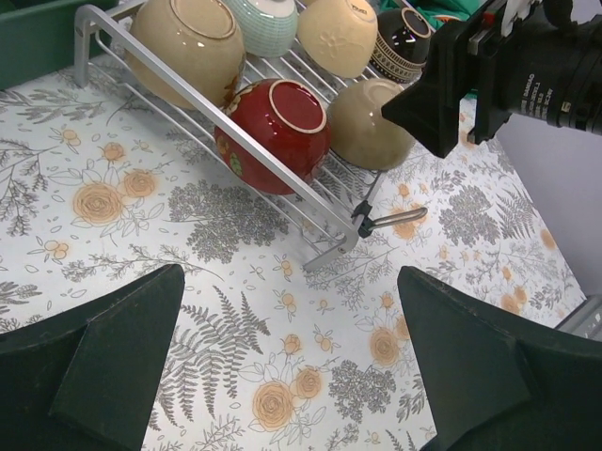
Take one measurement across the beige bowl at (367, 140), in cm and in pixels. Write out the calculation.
Actual span ~ 9.8 cm
Edge pixels: (358, 82), (379, 169)
Span in pixels = sqrt((379 - 358)**2 + (169 - 82)**2) = 89 px
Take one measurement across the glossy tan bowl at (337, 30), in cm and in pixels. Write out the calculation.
Actual span ~ 9.5 cm
Edge pixels: (299, 38), (375, 38)
Span in pixels = 375 - 299 = 76 px
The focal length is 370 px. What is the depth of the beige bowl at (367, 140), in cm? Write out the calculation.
Depth = focal length * actual span / span in pixels = 370 * 9.8 / 89 = 40.7 cm
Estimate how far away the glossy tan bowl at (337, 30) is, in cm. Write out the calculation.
Depth = focal length * actual span / span in pixels = 370 * 9.5 / 76 = 46.2 cm
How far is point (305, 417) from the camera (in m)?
0.339
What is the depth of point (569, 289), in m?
0.645
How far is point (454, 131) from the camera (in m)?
0.276
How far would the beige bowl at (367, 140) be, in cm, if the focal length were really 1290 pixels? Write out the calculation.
Depth = focal length * actual span / span in pixels = 1290 * 9.8 / 89 = 142.0 cm
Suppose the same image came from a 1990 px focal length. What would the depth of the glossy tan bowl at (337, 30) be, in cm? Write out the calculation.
Depth = focal length * actual span / span in pixels = 1990 * 9.5 / 76 = 248.8 cm
